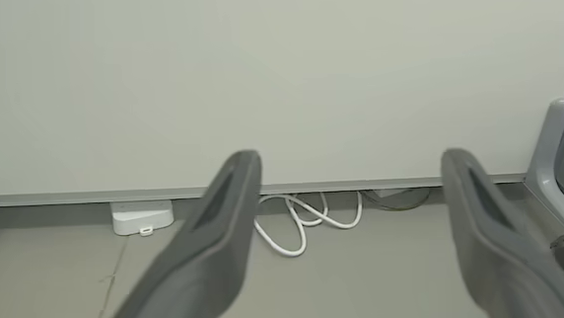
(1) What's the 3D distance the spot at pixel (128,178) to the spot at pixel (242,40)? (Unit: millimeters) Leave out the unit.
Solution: 286
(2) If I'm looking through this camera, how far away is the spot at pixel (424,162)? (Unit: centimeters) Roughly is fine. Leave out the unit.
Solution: 82
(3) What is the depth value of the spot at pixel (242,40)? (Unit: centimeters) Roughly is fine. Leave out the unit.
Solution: 68
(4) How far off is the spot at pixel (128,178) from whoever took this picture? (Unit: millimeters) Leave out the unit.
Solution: 793
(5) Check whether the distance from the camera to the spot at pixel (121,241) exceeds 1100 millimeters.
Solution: No.
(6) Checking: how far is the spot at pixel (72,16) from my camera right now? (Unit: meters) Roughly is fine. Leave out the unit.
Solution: 0.65
